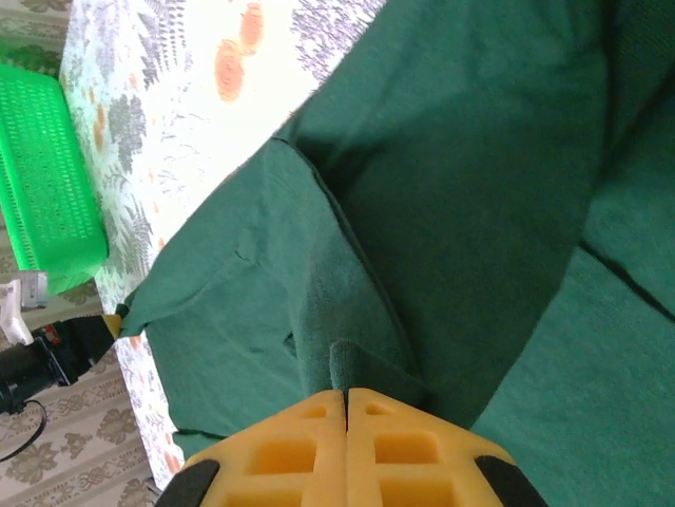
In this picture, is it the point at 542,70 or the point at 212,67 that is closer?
the point at 542,70

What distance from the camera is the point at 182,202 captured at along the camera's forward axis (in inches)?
15.56

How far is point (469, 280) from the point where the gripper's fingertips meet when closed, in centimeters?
8.8

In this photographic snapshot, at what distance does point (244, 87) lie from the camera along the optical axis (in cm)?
28.1

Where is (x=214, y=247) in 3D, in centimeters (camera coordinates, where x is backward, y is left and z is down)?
(-31.8, 9.7, -0.4)

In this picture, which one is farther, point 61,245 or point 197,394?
point 61,245

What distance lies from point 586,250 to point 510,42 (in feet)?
0.256

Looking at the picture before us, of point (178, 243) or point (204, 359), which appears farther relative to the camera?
point (204, 359)

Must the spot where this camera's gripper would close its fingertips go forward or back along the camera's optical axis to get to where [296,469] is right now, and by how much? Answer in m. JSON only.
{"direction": "back", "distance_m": 0.021}

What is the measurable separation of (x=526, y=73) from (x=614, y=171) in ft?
0.146

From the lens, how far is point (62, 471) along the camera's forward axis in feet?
2.406

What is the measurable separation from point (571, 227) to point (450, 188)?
0.046 metres

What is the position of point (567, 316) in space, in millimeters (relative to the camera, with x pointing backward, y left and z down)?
(-154, -86, 24)

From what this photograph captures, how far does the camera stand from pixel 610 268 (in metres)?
0.141

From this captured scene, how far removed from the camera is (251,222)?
0.277 m

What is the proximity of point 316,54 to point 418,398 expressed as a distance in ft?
0.618

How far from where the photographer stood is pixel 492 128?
6.05 inches

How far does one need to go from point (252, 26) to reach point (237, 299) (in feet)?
0.656

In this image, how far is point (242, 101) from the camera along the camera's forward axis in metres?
0.287

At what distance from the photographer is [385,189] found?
0.188 meters

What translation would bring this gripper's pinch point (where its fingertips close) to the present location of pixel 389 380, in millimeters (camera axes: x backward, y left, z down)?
(-17, -12, -1)

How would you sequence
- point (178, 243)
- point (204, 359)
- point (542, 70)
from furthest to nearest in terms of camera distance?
point (204, 359), point (178, 243), point (542, 70)

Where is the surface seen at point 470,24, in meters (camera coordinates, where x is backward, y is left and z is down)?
(-0.149, -0.048, -0.083)

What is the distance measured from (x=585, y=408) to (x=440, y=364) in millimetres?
61

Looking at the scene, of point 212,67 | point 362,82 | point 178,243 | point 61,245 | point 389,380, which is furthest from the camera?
point 61,245

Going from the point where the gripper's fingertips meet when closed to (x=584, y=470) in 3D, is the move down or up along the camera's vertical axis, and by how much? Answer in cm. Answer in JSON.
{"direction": "down", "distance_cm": 4.9}

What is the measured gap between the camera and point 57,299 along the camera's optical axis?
0.788 m
